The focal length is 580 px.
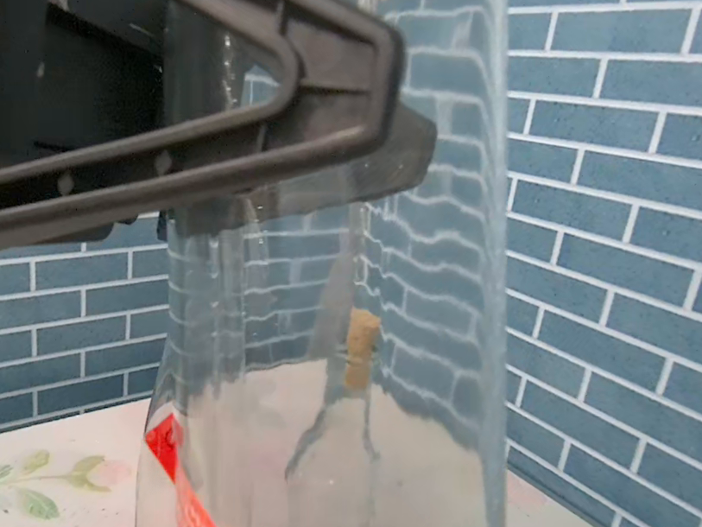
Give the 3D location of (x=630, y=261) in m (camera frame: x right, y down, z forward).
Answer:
(0.259, -0.003, 0.677)

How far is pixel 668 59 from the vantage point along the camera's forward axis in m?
0.64

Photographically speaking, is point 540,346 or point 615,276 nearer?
point 615,276

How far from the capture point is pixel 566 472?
0.75 metres

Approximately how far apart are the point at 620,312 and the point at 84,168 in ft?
2.23

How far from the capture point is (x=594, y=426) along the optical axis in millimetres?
720

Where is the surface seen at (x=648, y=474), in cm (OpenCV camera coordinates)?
(27.7, 19.5, 68.6)

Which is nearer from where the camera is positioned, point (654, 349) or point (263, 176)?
point (263, 176)

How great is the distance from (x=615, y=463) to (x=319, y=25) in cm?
71.7

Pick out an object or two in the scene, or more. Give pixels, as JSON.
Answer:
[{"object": "bottle", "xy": [424, 349]}]

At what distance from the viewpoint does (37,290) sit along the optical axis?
635mm

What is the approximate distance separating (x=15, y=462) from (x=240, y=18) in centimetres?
62.5

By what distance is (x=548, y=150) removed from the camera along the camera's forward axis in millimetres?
725

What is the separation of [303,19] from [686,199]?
634 mm

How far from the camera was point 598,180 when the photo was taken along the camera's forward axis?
0.69 metres

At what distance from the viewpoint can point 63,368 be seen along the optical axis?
0.69 meters

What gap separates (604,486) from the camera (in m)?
0.72
